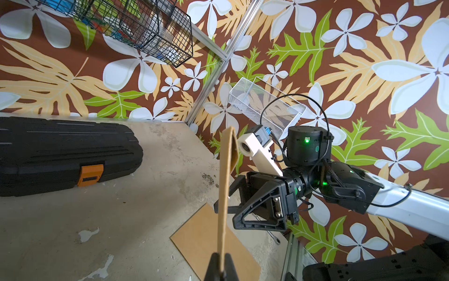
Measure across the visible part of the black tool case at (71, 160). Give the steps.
Real span ≈ 14.0 cm
Edge pixels: (71, 120), (71, 187)
Span in the image = 187 − 120 = 67 px
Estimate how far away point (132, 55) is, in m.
0.487
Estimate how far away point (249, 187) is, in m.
0.300
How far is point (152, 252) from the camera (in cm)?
32.1
